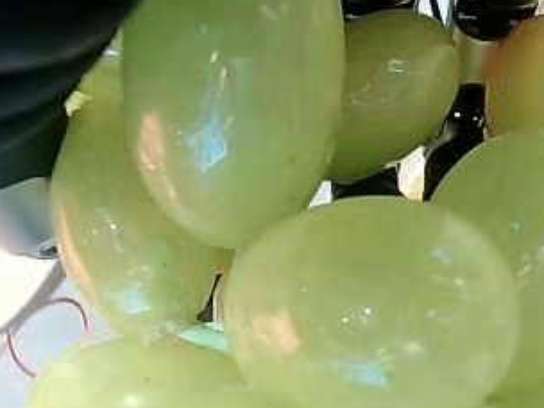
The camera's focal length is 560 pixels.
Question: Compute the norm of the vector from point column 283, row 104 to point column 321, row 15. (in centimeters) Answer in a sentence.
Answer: Between point column 283, row 104 and point column 321, row 15, the distance is 1.1 cm.

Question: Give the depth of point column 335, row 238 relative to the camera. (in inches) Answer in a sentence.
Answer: Point column 335, row 238 has a depth from the camera of 2.4 in.

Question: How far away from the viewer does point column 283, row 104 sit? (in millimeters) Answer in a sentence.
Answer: The z-distance from the camera to point column 283, row 104 is 64 mm.

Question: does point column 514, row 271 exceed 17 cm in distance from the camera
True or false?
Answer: false

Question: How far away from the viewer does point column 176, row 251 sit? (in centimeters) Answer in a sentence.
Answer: Point column 176, row 251 lies at roughly 7.6 cm from the camera.

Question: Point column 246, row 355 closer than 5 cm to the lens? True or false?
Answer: false

